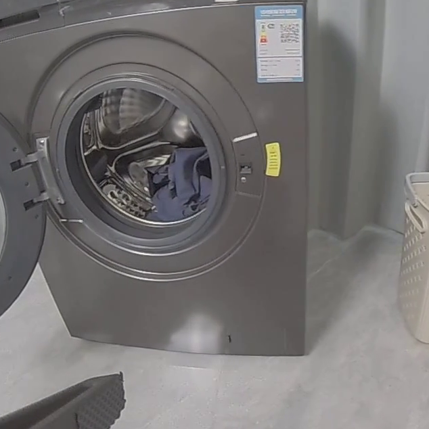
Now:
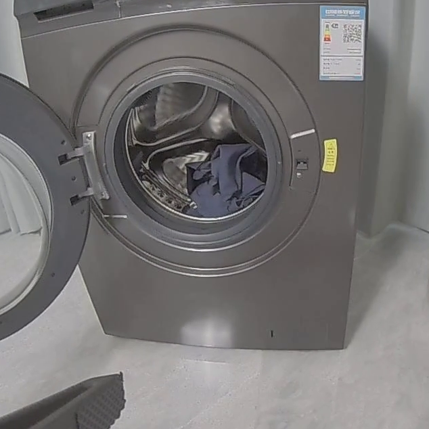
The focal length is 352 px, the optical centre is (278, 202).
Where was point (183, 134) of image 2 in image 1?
[146, 138]
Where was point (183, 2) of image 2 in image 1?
[122, 8]
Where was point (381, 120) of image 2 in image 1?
[350, 121]
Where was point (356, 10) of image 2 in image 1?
[293, 9]
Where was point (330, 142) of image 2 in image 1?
[272, 145]
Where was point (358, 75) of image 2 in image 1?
[298, 76]
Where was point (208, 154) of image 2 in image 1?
[168, 158]
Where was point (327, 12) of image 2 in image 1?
[262, 13]
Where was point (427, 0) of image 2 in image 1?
out of view
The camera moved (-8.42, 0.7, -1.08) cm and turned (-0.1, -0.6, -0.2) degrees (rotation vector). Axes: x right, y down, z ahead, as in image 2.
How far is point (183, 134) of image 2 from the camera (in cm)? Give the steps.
In image 1: (146, 138)
Lens distortion: too large to triangulate
Estimated depth ≈ 84.1 cm
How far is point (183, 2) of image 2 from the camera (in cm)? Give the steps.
In image 1: (122, 8)
Lens distortion: too large to triangulate
Estimated depth ≈ 46.7 cm
